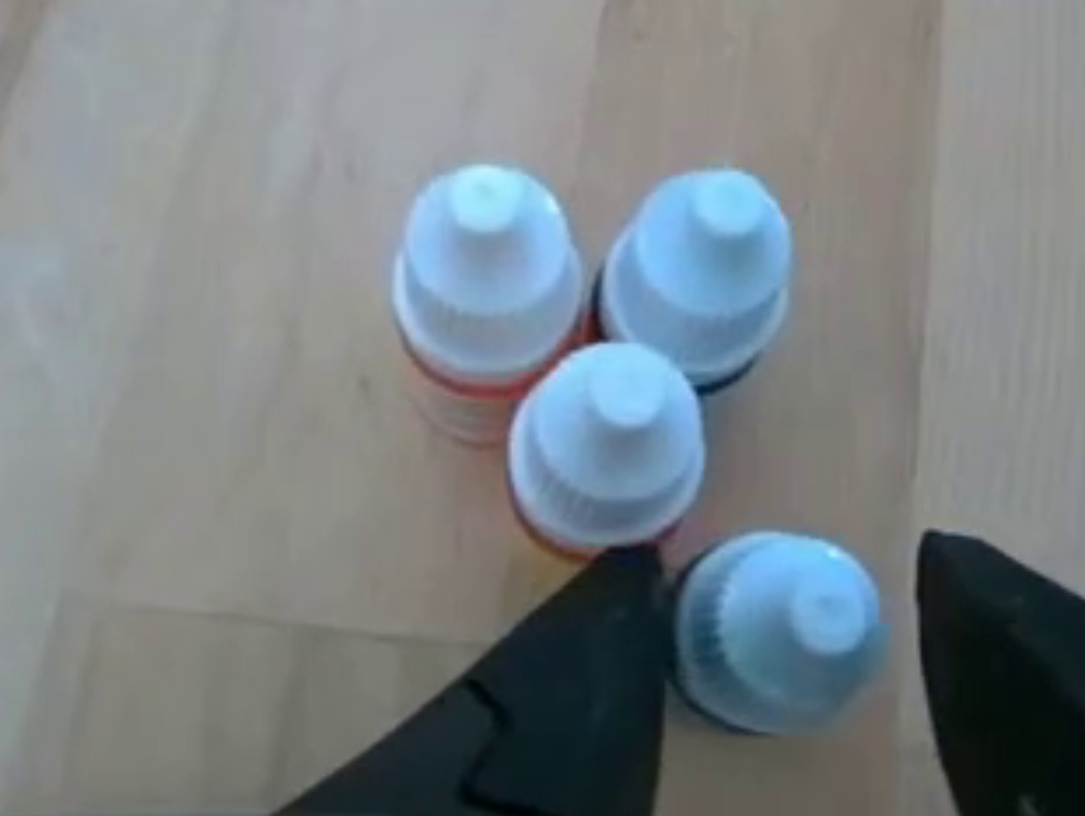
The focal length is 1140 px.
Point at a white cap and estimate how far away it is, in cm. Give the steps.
Position in the image: (782, 632)
Opposite edges: (780, 534), (780, 733)
Apparent size = 733 - 534 = 199 px
Actual size ≈ 1.6 cm
Depth = focal length × actual size / apparent size = 1140 × 1.6 / 199 = 9.2 cm
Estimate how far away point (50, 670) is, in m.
0.120
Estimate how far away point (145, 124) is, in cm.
13.8
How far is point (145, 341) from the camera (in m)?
0.131
